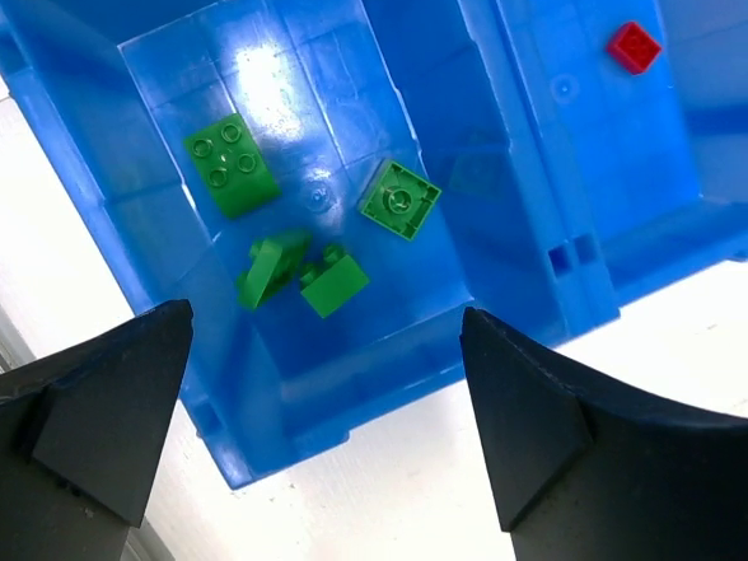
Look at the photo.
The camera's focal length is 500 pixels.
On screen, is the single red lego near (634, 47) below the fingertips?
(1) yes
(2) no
2
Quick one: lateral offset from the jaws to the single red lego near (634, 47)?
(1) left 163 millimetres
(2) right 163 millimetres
2
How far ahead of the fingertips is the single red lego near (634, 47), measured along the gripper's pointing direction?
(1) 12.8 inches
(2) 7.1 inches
2
